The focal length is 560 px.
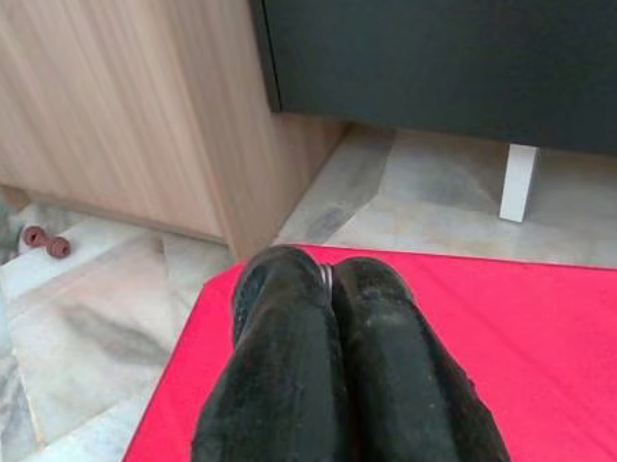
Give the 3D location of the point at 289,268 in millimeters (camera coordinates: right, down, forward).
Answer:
(-3, 5, 78)

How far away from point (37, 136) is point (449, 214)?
26.88 inches

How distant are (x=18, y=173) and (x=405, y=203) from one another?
2.263 ft

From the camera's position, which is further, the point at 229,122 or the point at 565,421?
the point at 229,122

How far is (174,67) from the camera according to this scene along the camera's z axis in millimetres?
643

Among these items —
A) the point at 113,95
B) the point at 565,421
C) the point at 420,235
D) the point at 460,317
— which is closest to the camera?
the point at 565,421

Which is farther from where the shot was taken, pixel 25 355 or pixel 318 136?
pixel 318 136

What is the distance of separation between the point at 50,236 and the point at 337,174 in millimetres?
557

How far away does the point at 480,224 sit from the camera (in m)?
0.912

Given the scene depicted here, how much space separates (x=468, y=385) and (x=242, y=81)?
28.86 inches

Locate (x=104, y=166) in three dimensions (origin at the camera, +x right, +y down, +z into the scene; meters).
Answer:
(-0.315, -0.100, 0.840)

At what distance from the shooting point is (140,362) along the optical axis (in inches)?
31.41

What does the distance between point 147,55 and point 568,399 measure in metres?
0.578

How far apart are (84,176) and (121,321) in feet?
0.801

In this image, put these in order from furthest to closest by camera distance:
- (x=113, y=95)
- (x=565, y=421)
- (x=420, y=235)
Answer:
(x=420, y=235)
(x=113, y=95)
(x=565, y=421)

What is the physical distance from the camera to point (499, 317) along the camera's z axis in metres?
0.269

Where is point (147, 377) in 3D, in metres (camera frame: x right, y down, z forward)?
(-0.232, 0.211, 0.777)

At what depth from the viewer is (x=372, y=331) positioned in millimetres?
67

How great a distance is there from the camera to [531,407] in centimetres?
23.4

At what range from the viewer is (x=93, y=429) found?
2.390 feet

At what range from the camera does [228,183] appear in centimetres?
77.9

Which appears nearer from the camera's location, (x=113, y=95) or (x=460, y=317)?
(x=460, y=317)

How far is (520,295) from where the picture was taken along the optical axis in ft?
0.907
